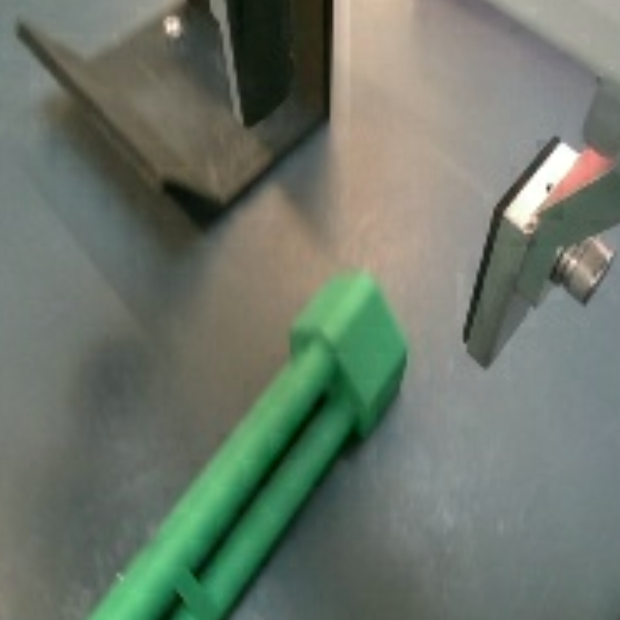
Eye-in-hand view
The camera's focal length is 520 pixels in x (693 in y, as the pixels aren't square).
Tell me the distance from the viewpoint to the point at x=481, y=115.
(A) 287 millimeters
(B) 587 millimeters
A
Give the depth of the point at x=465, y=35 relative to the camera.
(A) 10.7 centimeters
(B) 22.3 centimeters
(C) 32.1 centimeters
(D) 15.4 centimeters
C
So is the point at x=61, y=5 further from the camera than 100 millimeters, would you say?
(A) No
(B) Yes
B
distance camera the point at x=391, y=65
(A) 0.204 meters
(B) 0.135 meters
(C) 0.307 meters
C
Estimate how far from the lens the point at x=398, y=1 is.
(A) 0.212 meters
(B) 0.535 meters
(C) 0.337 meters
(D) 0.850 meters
C
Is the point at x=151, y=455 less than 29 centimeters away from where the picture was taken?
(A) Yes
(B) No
A
